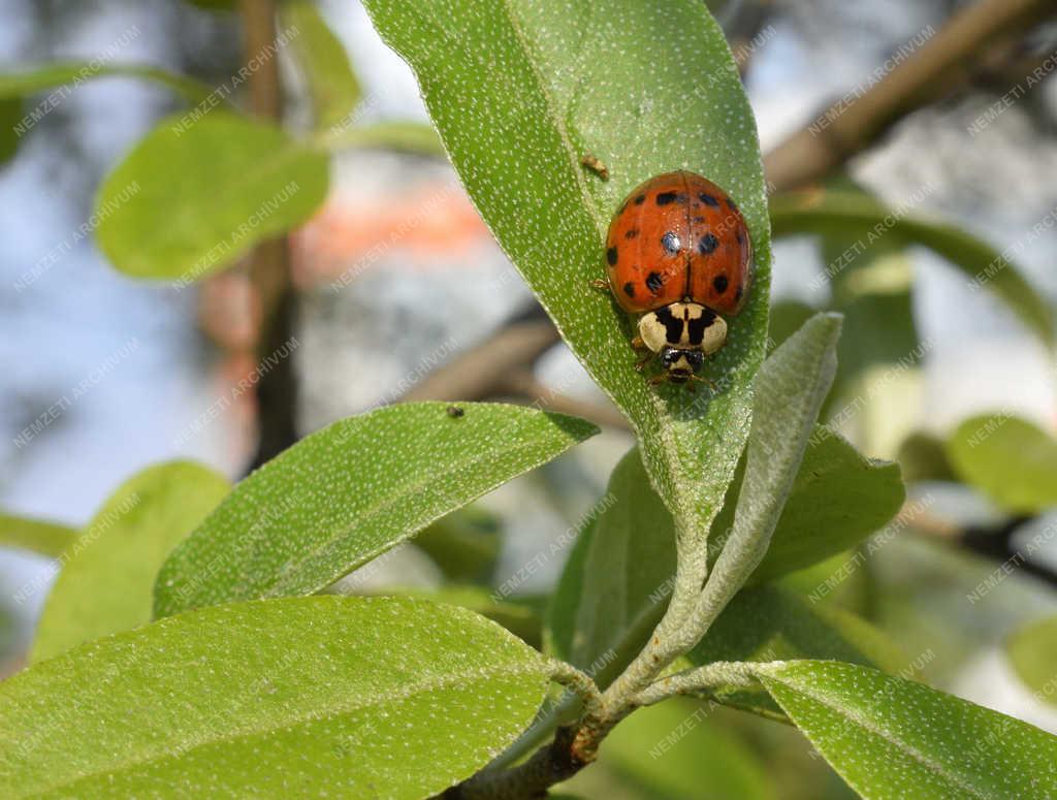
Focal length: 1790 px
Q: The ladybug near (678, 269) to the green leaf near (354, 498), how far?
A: 0.015 m.
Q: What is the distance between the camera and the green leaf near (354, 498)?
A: 0.056 m.
